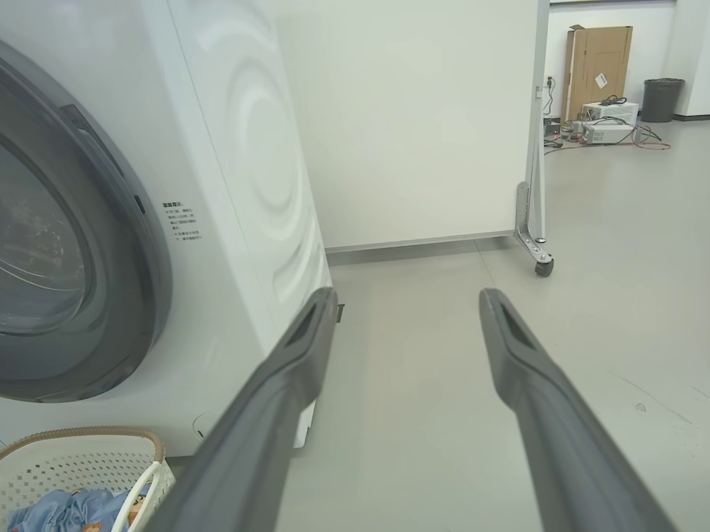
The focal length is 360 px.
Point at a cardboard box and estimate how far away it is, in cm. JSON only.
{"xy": [596, 45], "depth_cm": 240.4}
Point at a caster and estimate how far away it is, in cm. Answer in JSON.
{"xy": [543, 267], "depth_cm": 99.3}
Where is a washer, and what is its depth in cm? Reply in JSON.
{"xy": [123, 253], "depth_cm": 36.5}
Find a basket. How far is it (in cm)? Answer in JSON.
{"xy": [96, 457], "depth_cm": 54.6}
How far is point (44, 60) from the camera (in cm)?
30.7
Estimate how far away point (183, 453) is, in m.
0.593
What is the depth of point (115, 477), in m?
0.562
